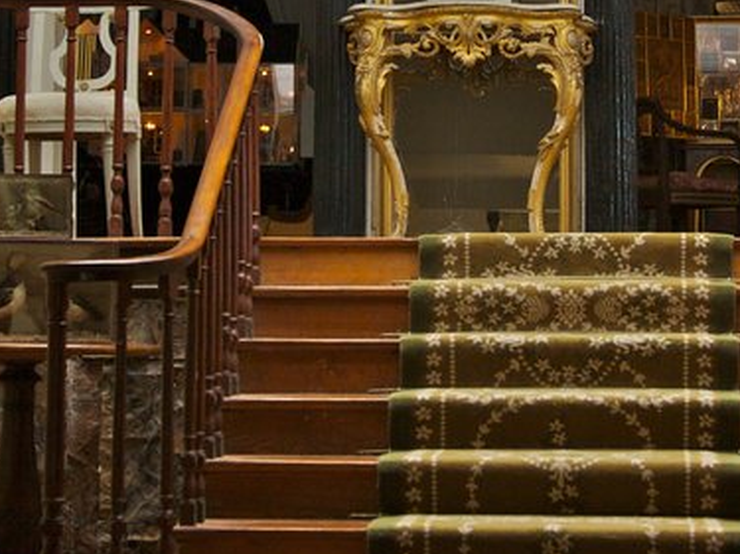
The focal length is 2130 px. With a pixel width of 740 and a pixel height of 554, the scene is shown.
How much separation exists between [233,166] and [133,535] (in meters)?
1.33

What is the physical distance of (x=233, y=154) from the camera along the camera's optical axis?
6.24 meters

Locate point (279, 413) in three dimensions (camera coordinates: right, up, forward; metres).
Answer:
(-0.26, -0.39, 6.14)

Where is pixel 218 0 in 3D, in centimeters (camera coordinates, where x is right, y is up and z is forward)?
(-87, 159, 1228)

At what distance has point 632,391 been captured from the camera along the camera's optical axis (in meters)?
6.09

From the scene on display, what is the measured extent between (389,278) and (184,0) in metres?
1.13

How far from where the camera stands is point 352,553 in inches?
221

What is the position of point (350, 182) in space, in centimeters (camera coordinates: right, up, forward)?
(-8, 40, 896)

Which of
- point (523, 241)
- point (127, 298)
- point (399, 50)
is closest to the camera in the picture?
point (127, 298)

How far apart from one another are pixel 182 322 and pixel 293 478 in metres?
0.99

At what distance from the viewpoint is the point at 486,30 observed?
8.36 meters

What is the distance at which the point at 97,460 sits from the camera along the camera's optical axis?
22.9 feet

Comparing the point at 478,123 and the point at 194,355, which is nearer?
the point at 194,355

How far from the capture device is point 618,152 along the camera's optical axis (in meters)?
8.89

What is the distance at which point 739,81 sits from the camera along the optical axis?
1233cm

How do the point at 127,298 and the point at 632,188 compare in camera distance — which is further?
the point at 632,188

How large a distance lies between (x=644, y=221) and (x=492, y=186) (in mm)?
1935

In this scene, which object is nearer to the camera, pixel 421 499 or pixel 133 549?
pixel 421 499

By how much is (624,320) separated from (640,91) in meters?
6.05

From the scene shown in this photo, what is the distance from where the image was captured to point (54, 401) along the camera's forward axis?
5.20m

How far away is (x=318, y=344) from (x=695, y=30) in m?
6.65

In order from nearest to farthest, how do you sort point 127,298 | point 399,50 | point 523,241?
point 127,298 < point 523,241 < point 399,50

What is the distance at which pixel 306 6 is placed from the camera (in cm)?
1239
